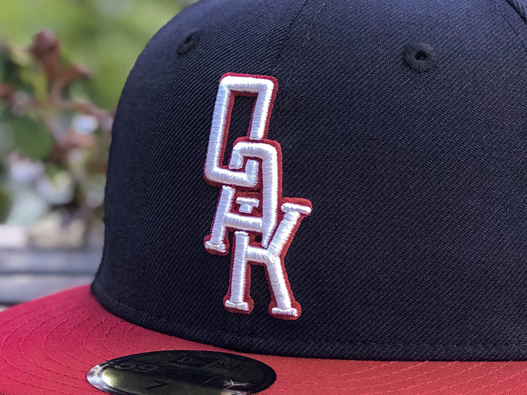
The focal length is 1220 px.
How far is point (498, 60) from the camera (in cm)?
34.6
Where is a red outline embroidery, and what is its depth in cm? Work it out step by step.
Pixel: (255, 211)
Edges: (243, 75), (271, 315)
Apparent span = √((271 - 243)² + (315 - 75)²) = 242 px
True span ≈ 6.7 cm
Depth = focal length · true span / apparent span = 1220 · 6.7 / 242 = 33.8 cm
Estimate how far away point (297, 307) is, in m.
0.338
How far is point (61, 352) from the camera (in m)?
0.343
